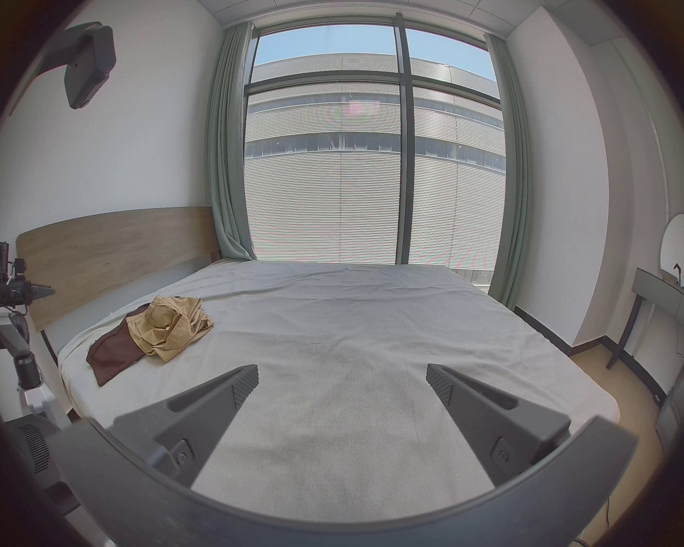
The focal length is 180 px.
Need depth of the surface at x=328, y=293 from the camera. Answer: roughly 88.3 centimetres
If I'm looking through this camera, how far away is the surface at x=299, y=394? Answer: roughly 36.0 centimetres
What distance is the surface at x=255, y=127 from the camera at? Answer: roughly 126.2 centimetres
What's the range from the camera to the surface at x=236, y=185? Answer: roughly 127.7 centimetres
